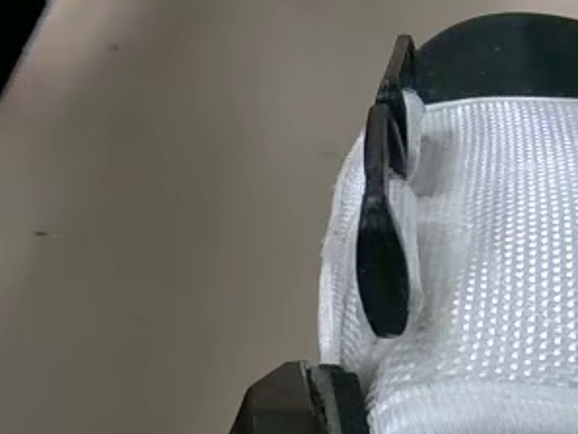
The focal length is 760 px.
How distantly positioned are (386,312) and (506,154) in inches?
1.49

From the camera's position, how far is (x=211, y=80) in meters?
0.204

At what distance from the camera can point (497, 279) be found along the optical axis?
0.257 feet

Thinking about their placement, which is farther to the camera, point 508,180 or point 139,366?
point 139,366

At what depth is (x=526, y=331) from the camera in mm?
72

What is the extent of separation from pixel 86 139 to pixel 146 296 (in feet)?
0.173

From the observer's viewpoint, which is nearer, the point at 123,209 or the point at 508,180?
the point at 508,180

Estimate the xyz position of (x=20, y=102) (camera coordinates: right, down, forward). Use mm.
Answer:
(-69, -29, 200)

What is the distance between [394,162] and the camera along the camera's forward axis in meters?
0.092

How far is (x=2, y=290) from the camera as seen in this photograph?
0.515 ft

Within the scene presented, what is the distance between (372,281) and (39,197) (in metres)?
0.119

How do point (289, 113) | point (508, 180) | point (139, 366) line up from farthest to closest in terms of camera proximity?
point (289, 113)
point (139, 366)
point (508, 180)

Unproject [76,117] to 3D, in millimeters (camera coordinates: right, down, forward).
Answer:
(-53, -24, 195)

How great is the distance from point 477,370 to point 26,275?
117mm

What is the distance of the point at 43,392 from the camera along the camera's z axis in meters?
0.140

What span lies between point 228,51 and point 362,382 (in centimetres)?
15.4

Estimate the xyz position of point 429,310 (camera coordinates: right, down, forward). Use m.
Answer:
(0.014, 0.009, 0.076)

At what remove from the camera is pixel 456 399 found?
6.6 cm

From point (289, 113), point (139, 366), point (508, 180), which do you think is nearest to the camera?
point (508, 180)

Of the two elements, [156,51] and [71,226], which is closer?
[71,226]

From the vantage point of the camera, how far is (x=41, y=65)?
0.690ft

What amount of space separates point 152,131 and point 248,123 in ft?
0.077

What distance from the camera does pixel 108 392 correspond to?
0.139 metres
